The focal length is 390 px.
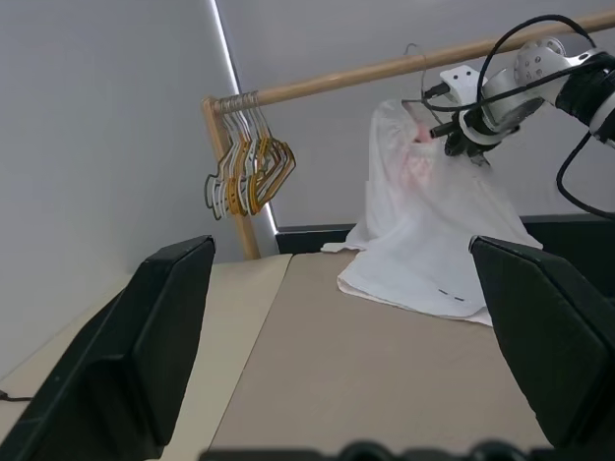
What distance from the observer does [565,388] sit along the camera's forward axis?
0.068 meters

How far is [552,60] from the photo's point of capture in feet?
1.257

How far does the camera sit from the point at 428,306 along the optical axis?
0.505m

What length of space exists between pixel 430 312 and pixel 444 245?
0.574 ft

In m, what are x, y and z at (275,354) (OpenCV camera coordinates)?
(-0.041, 0.157, 0.489)

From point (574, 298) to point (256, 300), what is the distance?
0.597 m

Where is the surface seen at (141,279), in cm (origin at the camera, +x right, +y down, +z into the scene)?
(-3.1, 0.9, 7.3)

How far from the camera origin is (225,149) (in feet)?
2.476

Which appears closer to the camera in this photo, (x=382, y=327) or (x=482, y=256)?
(x=482, y=256)

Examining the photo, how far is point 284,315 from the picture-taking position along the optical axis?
57.5cm

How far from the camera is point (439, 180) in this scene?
646 millimetres

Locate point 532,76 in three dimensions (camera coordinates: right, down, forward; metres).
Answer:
(0.235, -0.161, 0.400)

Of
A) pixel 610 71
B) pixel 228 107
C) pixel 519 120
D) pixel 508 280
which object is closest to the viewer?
pixel 508 280

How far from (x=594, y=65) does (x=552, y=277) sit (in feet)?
1.280

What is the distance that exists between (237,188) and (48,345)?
40.9cm

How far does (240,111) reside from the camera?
748 millimetres

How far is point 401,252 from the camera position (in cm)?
66.7

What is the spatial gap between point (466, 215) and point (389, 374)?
1.078 feet

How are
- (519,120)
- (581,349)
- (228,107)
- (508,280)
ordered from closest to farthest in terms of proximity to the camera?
(581,349)
(508,280)
(519,120)
(228,107)

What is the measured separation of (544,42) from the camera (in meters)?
0.398

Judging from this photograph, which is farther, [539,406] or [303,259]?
[303,259]

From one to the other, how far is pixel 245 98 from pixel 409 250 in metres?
0.408
